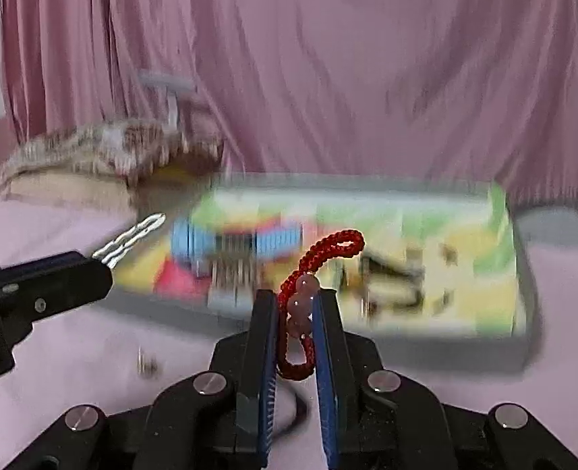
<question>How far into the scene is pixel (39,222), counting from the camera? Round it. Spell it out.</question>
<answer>one hundred seven centimetres</answer>
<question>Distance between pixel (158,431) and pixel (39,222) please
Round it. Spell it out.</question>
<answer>one hundred twenty-four centimetres</answer>
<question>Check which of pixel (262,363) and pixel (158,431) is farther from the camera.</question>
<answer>pixel (262,363)</answer>
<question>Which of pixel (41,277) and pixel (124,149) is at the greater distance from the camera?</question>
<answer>pixel (124,149)</answer>
